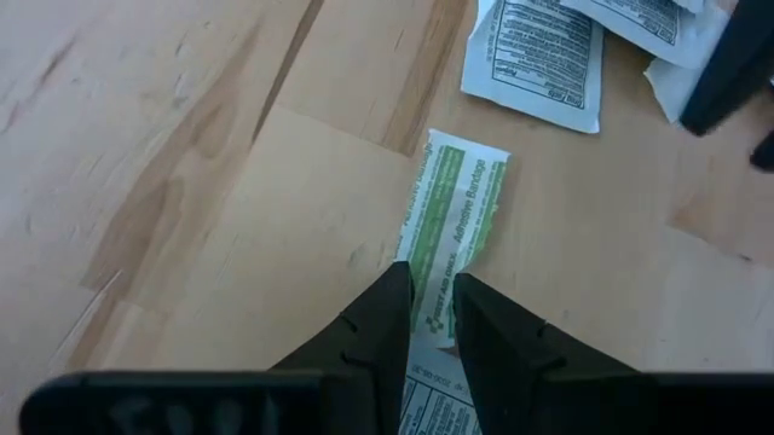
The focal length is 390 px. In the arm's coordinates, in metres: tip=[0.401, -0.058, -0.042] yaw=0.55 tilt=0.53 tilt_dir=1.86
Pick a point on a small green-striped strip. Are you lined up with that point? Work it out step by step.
Small green-striped strip: pixel (423, 257)
Spot straight below the gripper: (422, 289)
Gap right in the image ≈ 0.001 m
Gap up in the image ≈ 0.009 m
Image right, in the arm's axes = (cos(yaw), sin(yaw)) = (cos(0.55), sin(0.55)) = (0.853, 0.523)
Image up, in the arm's axes = (-sin(yaw), cos(yaw)) = (-0.523, 0.853)
Move = gap right × image right + gap up × image up = 0.001 × (0.853, 0.523) + 0.009 × (-0.523, 0.853) = (-0.004, 0.008) m
New position = tip + move = (0.401, -0.058) + (-0.004, 0.008) = (0.397, -0.050) m
Length of the move = √((-0.004)² + 0.008²) = 0.009 m
Lined up (within 0.02 m)? 0.009 < 0.02, so yes
